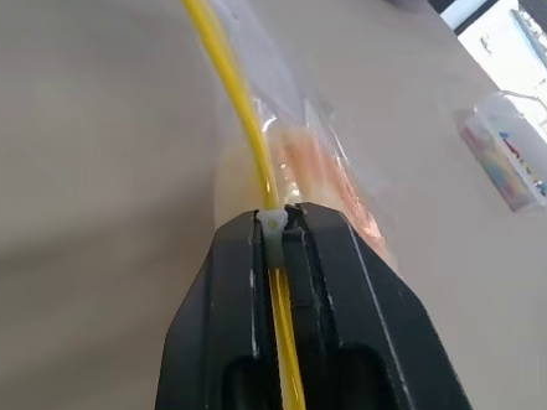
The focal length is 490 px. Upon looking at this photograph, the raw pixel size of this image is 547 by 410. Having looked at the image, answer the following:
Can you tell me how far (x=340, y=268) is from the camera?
0.238 feet

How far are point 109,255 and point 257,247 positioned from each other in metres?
0.08

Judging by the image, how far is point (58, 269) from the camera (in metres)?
0.13

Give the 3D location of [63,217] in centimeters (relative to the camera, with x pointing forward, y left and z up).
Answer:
(14.2, 6.2, -0.4)

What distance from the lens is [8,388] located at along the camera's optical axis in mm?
111

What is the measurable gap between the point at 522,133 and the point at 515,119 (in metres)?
0.01

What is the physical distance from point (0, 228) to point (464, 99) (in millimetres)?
443

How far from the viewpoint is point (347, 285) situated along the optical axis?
7.0cm

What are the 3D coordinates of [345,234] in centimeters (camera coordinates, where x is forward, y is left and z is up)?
(7.9, -1.1, -0.5)

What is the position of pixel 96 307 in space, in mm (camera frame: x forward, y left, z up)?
(135, 49, -29)

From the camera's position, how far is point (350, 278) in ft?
0.23

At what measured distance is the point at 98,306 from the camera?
136mm

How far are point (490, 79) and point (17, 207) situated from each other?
22.86 inches

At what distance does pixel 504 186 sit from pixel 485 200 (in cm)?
3.2

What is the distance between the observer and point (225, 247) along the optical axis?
0.08m

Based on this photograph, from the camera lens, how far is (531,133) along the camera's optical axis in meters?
0.44

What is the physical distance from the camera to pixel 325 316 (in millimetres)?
68
